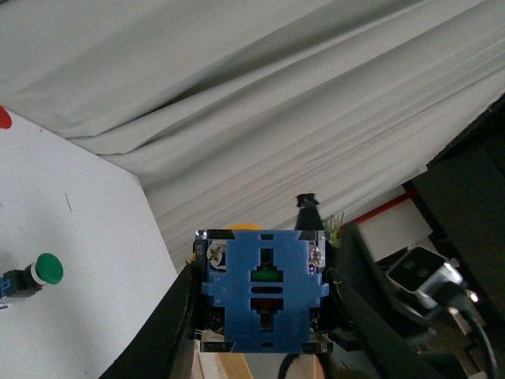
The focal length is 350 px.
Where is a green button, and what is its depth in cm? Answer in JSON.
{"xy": [49, 270], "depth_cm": 39.4}
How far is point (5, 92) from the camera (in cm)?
54.5
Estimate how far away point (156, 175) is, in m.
1.005
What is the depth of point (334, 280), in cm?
8.8
